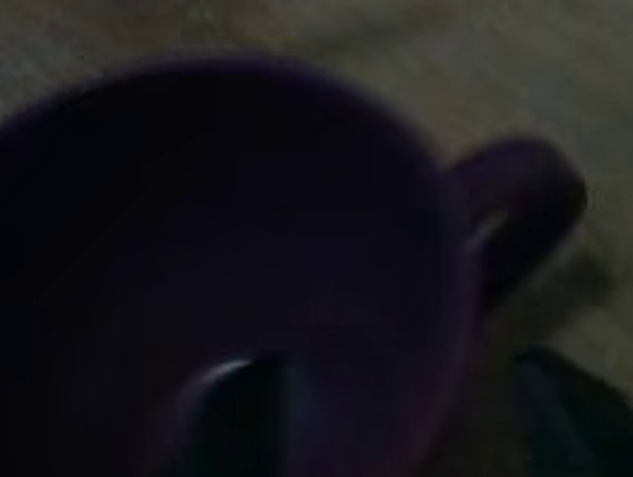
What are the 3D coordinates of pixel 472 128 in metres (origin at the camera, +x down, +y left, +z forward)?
(-0.024, -0.034, 0.216)

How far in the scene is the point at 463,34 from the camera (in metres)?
0.233

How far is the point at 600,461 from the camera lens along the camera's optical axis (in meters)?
0.082

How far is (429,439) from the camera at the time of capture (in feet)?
0.339

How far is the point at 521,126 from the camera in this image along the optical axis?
0.699ft

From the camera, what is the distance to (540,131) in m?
0.211

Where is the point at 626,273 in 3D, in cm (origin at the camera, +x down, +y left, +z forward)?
(0.6, -5.9, 18.6)

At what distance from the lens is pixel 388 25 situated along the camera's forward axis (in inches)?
9.50

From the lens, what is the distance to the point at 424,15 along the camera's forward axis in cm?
24.0

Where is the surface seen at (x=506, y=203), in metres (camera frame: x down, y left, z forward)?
(-0.005, -0.028, 0.146)

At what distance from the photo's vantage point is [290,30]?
0.815 feet

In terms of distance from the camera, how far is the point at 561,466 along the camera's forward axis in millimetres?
88
